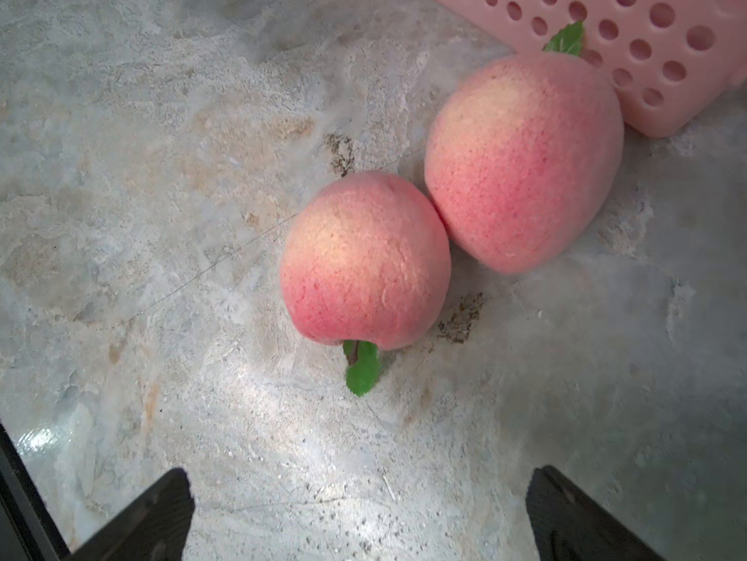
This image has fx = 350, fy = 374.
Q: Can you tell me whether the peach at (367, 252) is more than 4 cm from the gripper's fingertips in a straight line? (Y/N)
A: Y
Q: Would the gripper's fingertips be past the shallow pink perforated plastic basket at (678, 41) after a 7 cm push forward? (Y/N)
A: N
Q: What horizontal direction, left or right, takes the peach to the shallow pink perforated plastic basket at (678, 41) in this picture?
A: Right
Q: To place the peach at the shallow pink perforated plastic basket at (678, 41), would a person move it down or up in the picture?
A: Up
